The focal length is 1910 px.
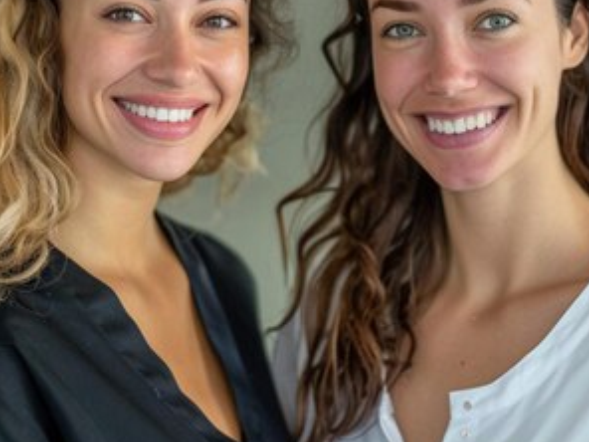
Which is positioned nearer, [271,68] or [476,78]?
[476,78]

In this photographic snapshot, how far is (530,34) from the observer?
6.66 ft

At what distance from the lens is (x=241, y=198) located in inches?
186

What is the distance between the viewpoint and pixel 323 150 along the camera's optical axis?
2.40 metres

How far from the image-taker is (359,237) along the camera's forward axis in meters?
2.29

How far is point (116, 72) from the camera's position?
2026 millimetres

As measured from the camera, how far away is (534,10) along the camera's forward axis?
203cm

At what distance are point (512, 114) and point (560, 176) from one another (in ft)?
0.44

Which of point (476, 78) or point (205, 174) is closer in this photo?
point (476, 78)

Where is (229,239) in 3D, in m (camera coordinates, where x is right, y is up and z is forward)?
(-0.16, -0.05, 4.81)

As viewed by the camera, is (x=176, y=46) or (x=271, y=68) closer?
(x=176, y=46)

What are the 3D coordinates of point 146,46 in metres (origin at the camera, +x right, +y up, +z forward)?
(-0.16, 0.18, 2.03)

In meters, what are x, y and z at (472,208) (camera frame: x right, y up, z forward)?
(0.20, 0.01, 2.15)

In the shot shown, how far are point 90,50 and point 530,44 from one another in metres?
0.47

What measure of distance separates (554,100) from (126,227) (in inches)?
19.5

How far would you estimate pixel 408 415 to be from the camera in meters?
2.10

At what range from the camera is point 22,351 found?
1901 mm

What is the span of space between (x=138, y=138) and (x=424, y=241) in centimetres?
42

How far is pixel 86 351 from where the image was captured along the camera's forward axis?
1.96 meters

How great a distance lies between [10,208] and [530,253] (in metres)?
0.57

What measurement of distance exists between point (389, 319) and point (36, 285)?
45 centimetres
